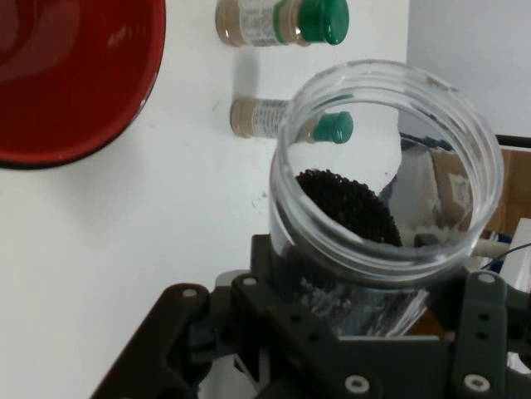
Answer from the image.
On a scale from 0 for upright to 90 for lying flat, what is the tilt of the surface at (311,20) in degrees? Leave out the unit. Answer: 2
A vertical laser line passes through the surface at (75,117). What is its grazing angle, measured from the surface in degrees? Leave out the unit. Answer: 27
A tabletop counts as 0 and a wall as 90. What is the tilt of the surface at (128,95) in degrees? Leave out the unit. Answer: 58
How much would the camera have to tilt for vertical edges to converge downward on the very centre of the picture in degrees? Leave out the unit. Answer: 57
